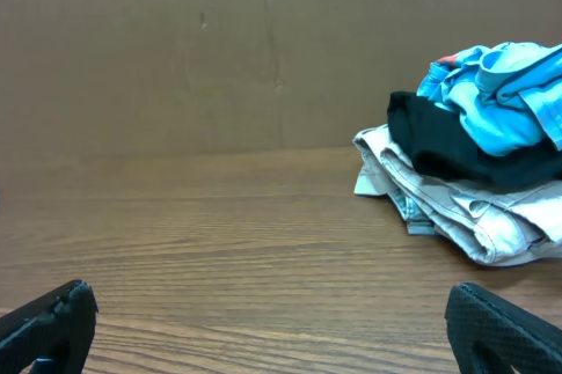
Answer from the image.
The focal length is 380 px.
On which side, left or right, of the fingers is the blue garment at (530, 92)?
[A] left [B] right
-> [B] right
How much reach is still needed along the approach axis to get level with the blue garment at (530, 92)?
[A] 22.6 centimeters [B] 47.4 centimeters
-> [A] 22.6 centimeters
